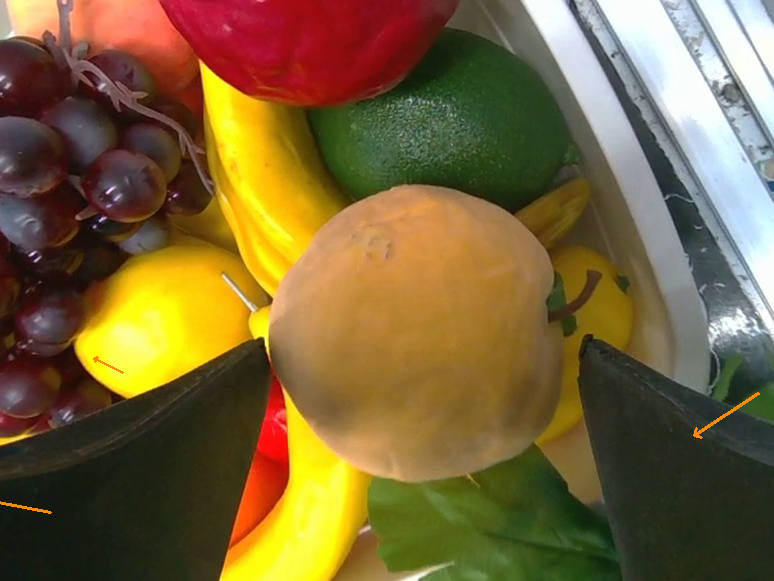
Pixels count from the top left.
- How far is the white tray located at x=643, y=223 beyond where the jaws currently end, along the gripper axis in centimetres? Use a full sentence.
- Along the gripper's pointing direction, the white tray located at x=643, y=223 lies ahead of the fingertips by 2.0 cm.
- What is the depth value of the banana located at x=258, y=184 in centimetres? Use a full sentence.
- The camera sees the banana located at x=258, y=184 at a depth of 17.6 cm.
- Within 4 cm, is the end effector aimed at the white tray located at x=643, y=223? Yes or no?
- No
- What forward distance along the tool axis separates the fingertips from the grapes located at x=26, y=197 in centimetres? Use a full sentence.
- The remaining forward travel before the fingers are even with the grapes located at x=26, y=197 is 3.2 cm.
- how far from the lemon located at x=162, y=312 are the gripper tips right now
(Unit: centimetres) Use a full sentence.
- The distance from the fingertips to the lemon located at x=162, y=312 is 10.2 cm.
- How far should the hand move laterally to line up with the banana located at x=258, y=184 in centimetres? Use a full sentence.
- The left-right offset of the banana located at x=258, y=184 with respect to the end effector is 5.2 cm to the left.
